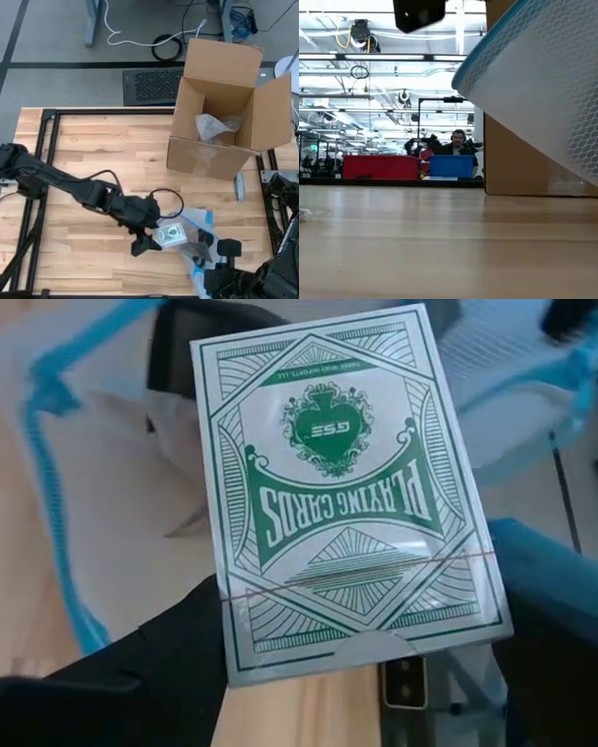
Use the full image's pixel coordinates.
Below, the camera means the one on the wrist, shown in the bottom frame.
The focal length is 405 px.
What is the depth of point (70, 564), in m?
0.24
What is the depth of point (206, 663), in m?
0.08
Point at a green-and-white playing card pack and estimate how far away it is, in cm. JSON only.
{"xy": [345, 487], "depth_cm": 10.0}
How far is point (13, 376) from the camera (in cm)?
25.1
